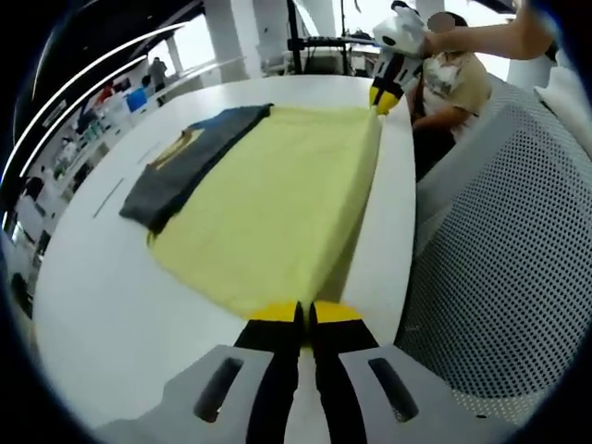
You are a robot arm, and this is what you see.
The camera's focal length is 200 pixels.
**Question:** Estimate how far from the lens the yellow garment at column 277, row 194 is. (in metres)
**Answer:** Its depth is about 0.200 m.

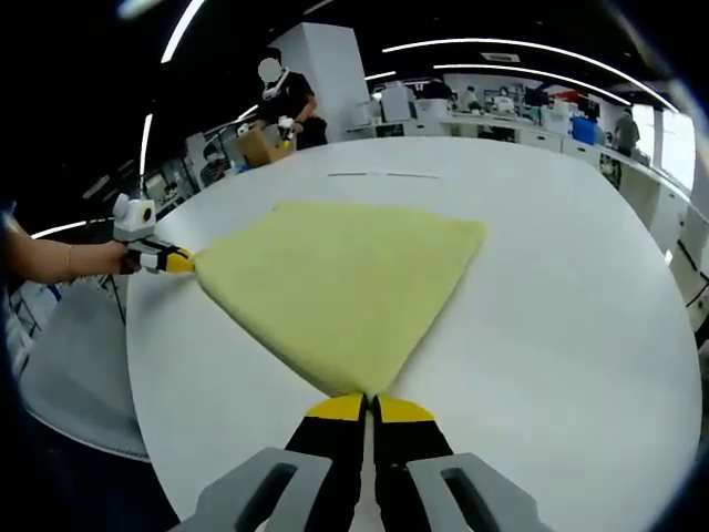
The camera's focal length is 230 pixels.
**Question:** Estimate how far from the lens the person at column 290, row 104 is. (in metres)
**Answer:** Its depth is about 1.141 m.

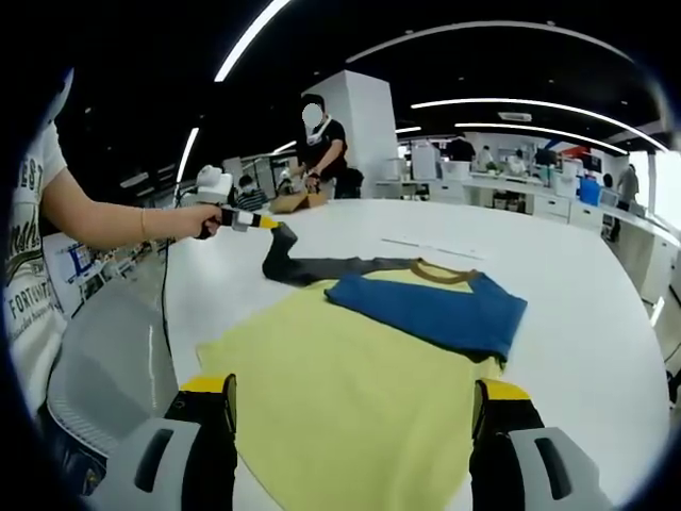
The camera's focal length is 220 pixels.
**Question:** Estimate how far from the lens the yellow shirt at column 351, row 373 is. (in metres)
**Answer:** Its depth is about 0.231 m.

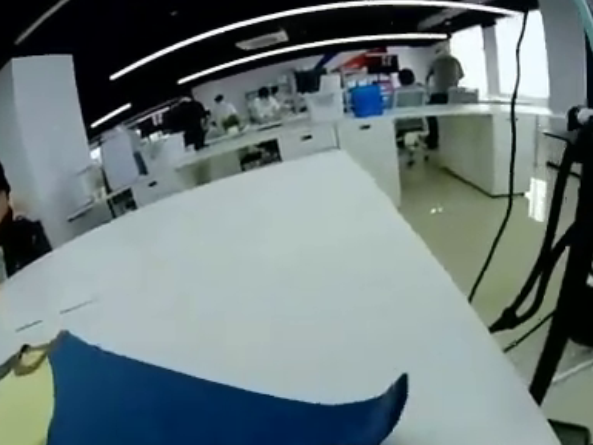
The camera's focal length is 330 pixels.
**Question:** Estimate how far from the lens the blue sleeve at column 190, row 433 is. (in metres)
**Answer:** Its depth is about 0.162 m.

